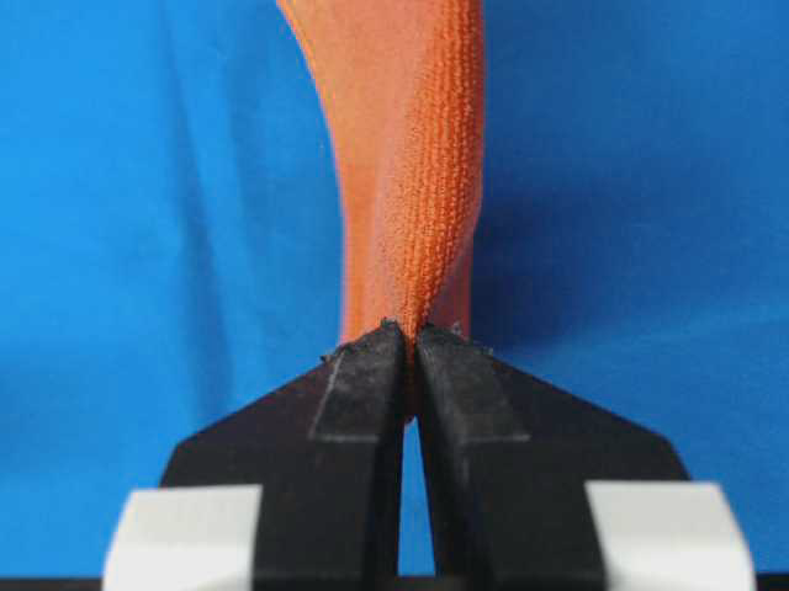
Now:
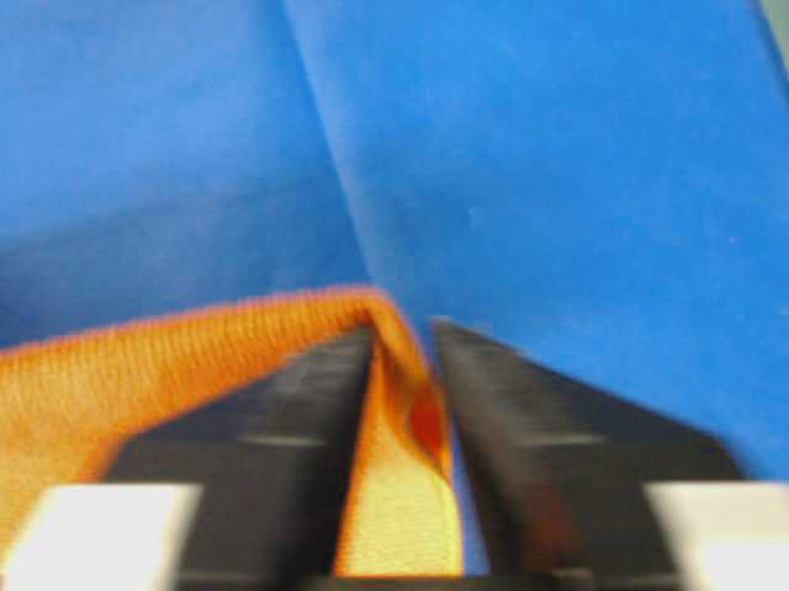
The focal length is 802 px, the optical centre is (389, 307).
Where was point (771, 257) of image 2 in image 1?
out of view
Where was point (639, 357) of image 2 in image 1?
out of view
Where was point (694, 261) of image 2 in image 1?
out of view
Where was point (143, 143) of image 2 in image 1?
out of view
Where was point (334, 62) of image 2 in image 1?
out of view
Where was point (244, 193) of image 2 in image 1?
[731, 20]
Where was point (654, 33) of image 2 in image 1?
out of view
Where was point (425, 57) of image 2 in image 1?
out of view
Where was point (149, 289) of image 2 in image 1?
[663, 88]
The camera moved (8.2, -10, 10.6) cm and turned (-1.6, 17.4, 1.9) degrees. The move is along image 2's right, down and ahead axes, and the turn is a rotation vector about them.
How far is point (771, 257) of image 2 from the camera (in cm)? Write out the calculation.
In image 1: out of view, so can't triangulate
Depth: about 28.1 cm
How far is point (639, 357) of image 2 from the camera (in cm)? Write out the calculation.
In image 1: out of view, so can't triangulate
Depth: about 26.5 cm
